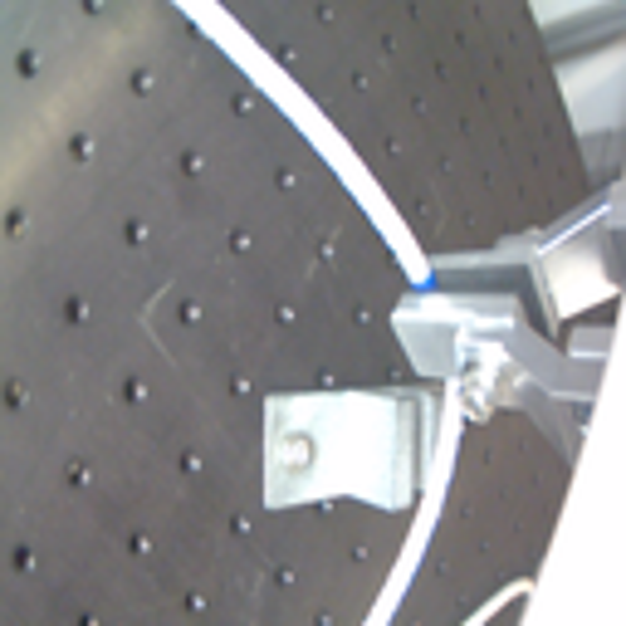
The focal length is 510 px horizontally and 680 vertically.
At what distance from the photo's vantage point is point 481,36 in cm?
25.4

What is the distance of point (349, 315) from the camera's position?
0.195 metres

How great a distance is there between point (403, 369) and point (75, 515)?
135 millimetres

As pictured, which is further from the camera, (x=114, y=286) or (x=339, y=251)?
(x=339, y=251)

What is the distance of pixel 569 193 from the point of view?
31.2 cm

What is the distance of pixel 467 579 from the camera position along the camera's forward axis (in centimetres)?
24.1

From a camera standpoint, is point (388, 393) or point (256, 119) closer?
point (256, 119)

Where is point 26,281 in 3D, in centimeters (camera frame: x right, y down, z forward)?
(-7.8, -0.6, 12.8)

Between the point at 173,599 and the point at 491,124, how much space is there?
22.7 centimetres

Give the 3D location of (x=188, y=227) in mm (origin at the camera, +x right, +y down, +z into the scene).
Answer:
(-38, -20, 157)

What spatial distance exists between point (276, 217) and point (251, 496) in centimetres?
7.2

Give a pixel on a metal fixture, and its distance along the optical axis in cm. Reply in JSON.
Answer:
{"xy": [349, 447], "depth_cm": 18.9}

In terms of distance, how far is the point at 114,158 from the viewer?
0.143 meters

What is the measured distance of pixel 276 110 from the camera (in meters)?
0.176

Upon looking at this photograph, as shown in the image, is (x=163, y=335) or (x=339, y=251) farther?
(x=339, y=251)

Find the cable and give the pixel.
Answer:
(310, 114)

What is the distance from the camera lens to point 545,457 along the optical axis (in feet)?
0.945

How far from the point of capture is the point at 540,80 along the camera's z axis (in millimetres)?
292

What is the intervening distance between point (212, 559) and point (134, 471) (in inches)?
1.41
